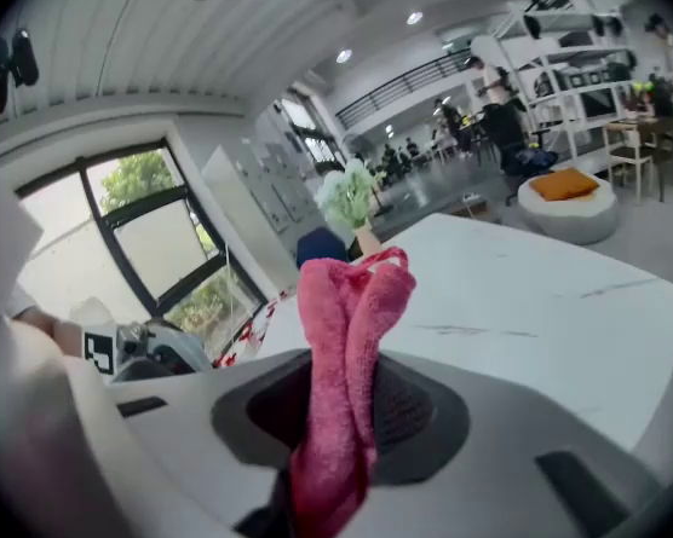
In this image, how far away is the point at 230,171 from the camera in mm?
1271

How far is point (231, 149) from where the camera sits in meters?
1.261

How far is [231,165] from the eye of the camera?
4.068 feet

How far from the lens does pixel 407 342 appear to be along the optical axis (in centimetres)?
26.8

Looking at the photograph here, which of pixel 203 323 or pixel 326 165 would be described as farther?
pixel 326 165

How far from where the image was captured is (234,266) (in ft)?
6.010

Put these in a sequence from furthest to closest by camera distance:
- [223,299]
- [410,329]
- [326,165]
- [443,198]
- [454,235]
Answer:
[326,165]
[443,198]
[223,299]
[454,235]
[410,329]

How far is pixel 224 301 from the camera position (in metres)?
1.770

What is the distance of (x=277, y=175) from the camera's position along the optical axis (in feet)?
5.516

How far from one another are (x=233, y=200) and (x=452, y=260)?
169.3 cm

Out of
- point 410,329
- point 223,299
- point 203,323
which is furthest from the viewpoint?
point 223,299

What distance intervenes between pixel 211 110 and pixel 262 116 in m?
1.054

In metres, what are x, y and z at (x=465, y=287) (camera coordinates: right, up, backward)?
(0.227, -0.035, -0.282)

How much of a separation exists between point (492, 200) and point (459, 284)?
2.190 m

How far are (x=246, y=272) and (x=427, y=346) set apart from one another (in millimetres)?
2007

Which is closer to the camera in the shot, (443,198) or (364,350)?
(364,350)

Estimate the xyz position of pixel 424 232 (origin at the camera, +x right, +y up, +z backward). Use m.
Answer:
(0.278, 0.113, -0.535)

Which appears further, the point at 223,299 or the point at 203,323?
the point at 223,299

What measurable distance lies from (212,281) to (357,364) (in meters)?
2.091

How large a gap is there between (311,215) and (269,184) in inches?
23.59

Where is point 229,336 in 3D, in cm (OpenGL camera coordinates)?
(-108.8, -69.8, -167.0)

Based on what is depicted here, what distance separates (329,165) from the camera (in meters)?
3.359

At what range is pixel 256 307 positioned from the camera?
6.458 ft
